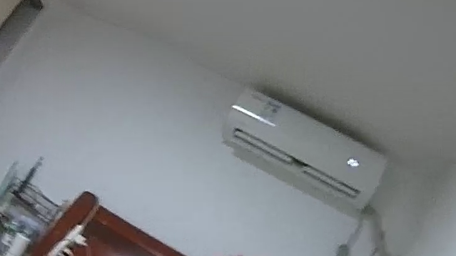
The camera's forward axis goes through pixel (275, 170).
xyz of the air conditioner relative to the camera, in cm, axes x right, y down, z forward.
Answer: 11.5, -11.2, 234.9
